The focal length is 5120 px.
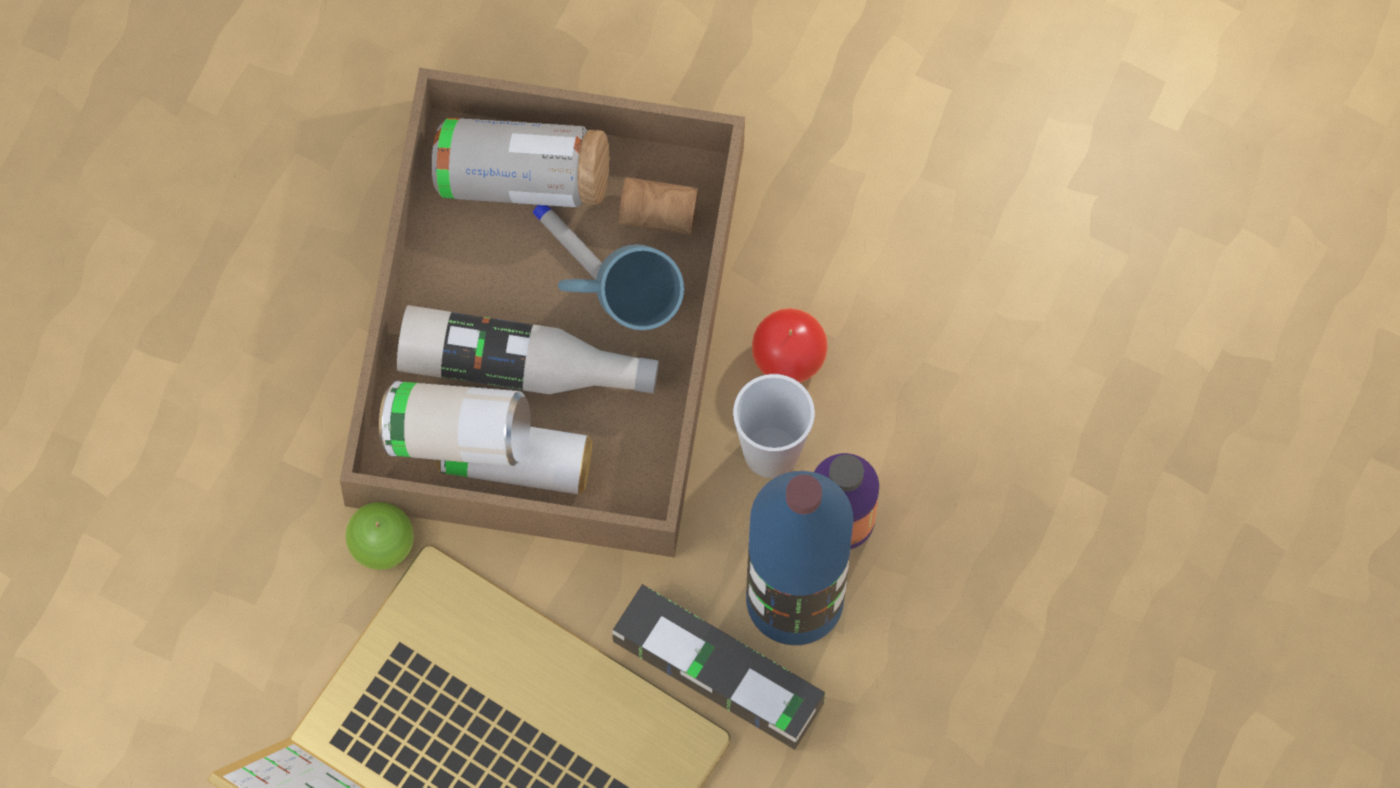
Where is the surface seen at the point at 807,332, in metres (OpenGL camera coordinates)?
(0.096, 0.055, -4.586)

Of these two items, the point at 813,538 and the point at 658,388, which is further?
the point at 658,388

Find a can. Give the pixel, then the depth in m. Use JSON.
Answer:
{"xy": [454, 423], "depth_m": 4.488}

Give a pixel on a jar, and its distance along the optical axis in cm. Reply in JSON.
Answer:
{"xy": [520, 162], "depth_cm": 461.0}

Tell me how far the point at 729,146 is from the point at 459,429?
40.4cm

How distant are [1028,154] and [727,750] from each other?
631 millimetres

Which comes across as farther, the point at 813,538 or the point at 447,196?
the point at 447,196

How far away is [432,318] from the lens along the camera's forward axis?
15.055 ft

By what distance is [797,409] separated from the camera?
4556 millimetres

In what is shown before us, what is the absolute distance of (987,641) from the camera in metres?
4.556

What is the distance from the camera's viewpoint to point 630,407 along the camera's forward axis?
4622mm

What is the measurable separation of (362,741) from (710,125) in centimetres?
64.5

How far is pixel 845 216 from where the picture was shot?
4.687m

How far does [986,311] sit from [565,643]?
0.496 metres

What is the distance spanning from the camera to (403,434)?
450.2 centimetres

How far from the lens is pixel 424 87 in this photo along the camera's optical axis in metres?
4.645

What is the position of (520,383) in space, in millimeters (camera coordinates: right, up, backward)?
(-161, 9, -4588)

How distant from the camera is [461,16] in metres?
4.749
